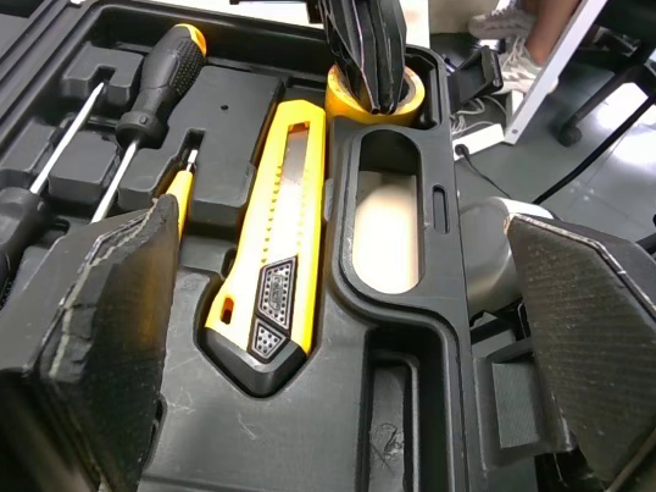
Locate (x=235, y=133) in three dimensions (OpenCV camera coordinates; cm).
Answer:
(-4.0, -4.8, 20.6)

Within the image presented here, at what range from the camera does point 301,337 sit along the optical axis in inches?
5.95

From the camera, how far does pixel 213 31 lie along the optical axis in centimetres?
25.1

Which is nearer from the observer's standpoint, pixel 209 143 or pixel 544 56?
pixel 209 143

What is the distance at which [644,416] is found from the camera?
6.5 cm

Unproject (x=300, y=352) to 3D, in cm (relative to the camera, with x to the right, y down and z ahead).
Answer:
(-0.9, 3.3, 15.0)

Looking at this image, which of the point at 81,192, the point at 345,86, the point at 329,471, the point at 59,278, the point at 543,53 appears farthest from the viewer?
the point at 543,53

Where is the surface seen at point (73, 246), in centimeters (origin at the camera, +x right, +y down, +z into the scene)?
(-3.8, 0.0, 6.9)

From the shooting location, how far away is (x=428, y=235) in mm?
177

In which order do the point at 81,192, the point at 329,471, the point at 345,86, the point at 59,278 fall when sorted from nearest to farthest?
the point at 59,278 → the point at 329,471 → the point at 81,192 → the point at 345,86

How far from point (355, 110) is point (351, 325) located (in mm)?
110

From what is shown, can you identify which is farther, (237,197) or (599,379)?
(237,197)

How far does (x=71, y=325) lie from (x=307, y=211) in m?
0.131

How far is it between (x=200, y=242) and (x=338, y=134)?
8.0 centimetres

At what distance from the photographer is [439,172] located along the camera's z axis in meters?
0.201

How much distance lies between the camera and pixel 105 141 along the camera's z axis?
0.646 ft

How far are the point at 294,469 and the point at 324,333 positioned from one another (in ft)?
0.139

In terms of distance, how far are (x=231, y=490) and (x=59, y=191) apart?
0.429ft

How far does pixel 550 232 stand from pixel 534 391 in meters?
0.059

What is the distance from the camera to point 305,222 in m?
0.180

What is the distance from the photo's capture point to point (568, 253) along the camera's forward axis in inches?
3.24

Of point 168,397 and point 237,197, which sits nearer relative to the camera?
point 168,397

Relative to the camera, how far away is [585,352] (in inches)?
3.03
